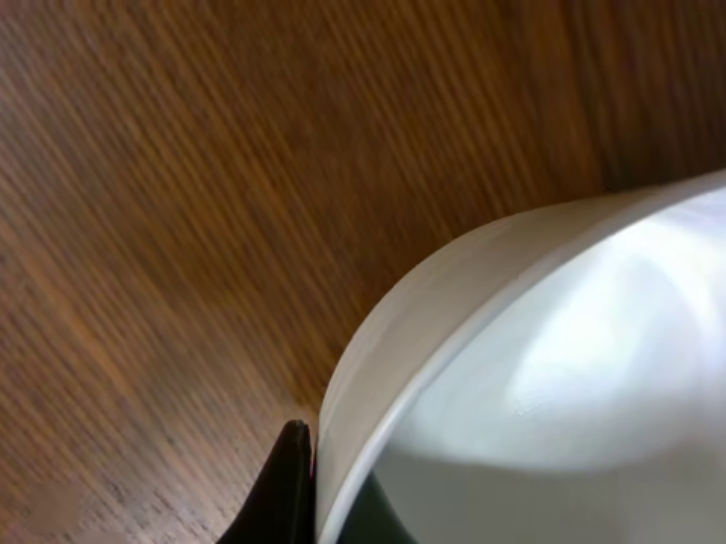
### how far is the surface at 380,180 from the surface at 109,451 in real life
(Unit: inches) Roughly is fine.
3

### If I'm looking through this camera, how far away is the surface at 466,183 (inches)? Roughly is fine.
4

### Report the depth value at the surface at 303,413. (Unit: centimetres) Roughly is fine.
11

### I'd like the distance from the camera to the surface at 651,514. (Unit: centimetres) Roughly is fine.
13

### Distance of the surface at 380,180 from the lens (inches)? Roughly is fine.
4

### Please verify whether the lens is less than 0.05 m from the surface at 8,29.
no

